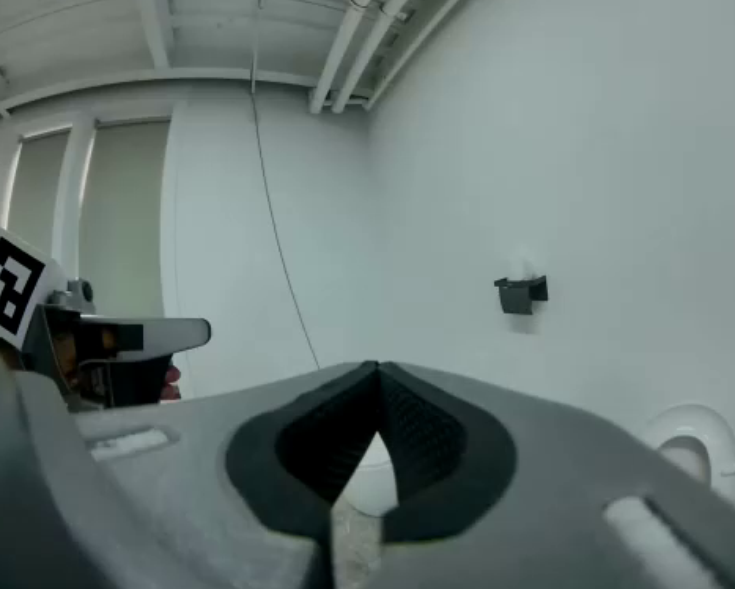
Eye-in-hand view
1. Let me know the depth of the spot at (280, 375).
149 centimetres
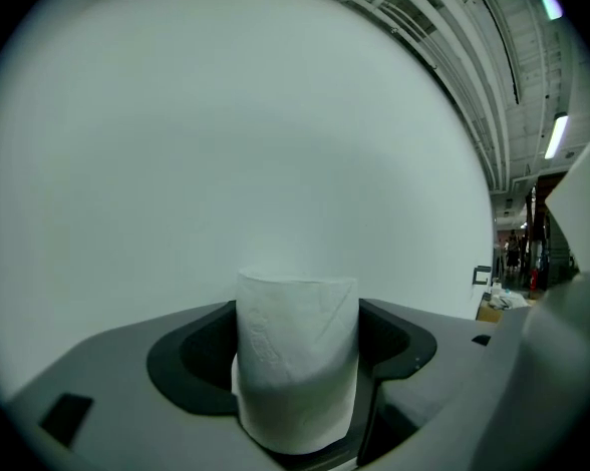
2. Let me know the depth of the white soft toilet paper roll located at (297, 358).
6 centimetres
